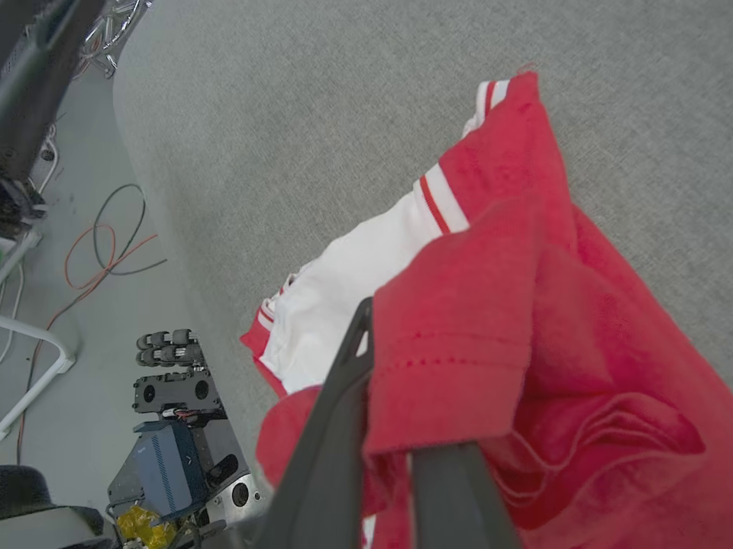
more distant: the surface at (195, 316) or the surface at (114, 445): The surface at (114, 445).
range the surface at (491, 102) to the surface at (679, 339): 115 millimeters.
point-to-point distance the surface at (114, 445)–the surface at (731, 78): 1276 millimeters.
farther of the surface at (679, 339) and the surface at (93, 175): The surface at (93, 175).
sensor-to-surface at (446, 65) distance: 190 millimeters.
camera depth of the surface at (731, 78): 135 millimeters.
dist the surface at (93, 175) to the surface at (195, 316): 1500 millimeters.
